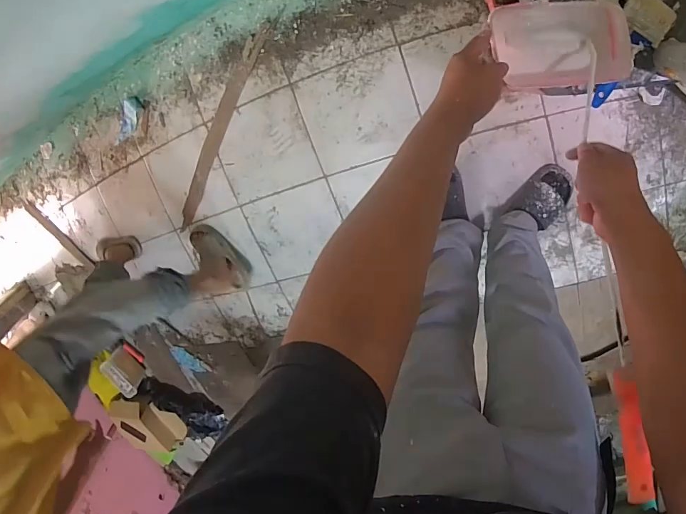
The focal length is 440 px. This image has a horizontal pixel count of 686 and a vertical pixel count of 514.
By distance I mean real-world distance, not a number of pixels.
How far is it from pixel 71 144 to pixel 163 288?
742 millimetres

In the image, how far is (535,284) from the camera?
838mm

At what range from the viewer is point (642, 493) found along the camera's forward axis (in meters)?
0.297

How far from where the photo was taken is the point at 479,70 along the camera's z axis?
399 mm

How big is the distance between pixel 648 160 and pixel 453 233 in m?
0.573

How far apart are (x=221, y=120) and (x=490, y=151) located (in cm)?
76.1

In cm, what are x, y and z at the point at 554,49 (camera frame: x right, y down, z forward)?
(27.6, -28.9, 50.3)

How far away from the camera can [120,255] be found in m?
1.489

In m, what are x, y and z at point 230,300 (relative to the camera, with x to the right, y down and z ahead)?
(-0.398, 0.151, 1.493)

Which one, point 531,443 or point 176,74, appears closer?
point 531,443

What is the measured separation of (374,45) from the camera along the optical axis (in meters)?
0.993

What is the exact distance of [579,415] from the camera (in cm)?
54.5

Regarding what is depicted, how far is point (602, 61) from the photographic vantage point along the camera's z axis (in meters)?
0.491

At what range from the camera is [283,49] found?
1057 mm

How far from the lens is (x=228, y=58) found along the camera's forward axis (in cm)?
111.1

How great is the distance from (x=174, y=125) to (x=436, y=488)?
120.3cm

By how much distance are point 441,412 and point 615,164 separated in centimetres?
39.9

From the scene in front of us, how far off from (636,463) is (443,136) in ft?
1.179

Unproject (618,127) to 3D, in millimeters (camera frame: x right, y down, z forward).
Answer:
(675, -330, 907)
